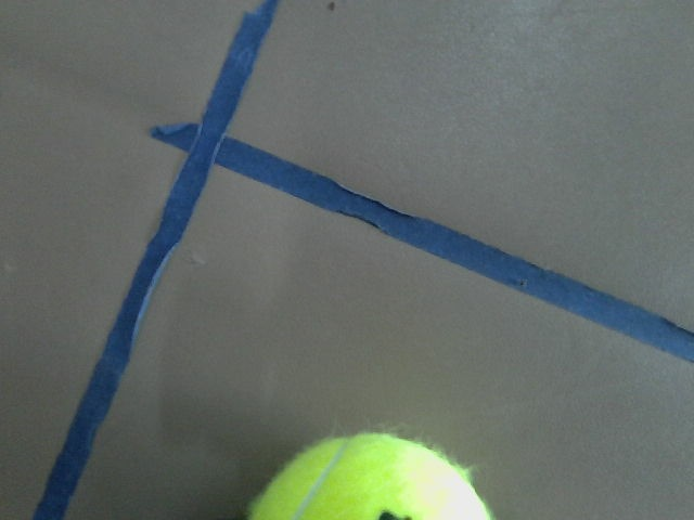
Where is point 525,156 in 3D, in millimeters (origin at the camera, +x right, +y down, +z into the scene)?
(58, -34, 165)

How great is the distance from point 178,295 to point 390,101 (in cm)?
9.6

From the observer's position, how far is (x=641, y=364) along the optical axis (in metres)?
0.164

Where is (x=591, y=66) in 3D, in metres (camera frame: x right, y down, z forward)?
(0.080, -0.063, 0.164)

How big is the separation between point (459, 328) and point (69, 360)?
0.132 m

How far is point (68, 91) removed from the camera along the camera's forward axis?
170mm

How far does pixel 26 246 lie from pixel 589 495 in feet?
0.677

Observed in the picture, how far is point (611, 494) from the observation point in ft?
0.540

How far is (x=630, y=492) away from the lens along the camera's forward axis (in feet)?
0.539

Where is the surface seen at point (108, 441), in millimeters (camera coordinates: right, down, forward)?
(-81, 62, 170)

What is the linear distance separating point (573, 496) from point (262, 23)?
7.40 inches

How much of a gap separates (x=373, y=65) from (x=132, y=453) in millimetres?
153

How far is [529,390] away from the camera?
0.542ft

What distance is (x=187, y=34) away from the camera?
16.8 cm

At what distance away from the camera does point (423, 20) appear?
16.6cm

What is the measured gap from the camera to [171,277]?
16.9 centimetres

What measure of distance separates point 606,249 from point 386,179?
0.248 ft

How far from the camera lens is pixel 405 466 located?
124 millimetres
